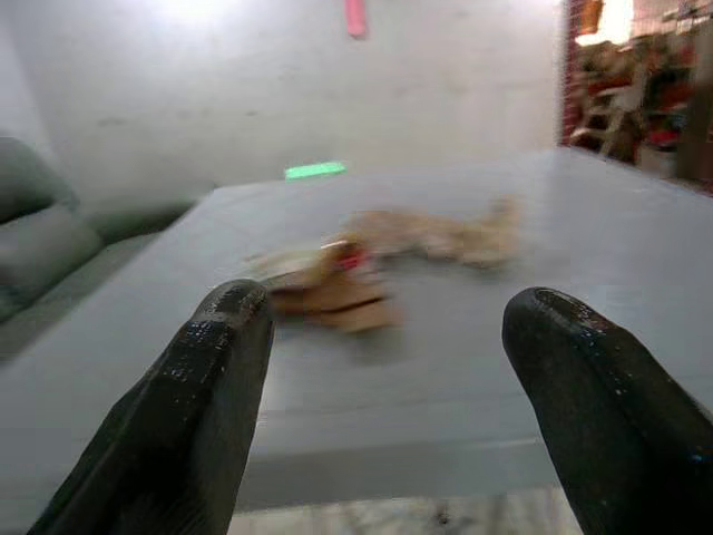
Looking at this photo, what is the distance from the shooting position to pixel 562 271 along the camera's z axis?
1.382 feet

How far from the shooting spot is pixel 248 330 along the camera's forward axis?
0.267 feet

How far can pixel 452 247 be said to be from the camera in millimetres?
432

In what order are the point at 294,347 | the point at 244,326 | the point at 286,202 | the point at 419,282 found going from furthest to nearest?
the point at 286,202 → the point at 419,282 → the point at 294,347 → the point at 244,326

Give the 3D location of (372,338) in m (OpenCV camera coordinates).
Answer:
(0.010, 0.054, 0.351)

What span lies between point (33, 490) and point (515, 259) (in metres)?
0.42

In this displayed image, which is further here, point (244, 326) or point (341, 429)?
point (341, 429)

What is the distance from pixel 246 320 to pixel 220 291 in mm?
16

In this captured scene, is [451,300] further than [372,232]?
No

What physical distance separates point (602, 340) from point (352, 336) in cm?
29.0

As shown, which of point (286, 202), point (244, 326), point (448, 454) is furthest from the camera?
point (286, 202)

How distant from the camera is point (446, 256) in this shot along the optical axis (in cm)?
46.4

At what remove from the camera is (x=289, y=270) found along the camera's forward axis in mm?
402

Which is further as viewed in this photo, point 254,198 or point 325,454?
point 254,198

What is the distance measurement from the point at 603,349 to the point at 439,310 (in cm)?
30.8

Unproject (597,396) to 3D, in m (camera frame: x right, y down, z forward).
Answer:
(0.036, 0.019, 0.068)

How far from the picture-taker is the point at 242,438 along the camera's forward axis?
76 millimetres

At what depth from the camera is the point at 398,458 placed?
24.4cm

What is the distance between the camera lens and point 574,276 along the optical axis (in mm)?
409

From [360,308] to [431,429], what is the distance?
0.13 meters

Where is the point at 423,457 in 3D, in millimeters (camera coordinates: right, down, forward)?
(35, 101, 242)

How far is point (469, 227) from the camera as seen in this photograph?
457 mm

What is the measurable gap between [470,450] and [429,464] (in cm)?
2.3
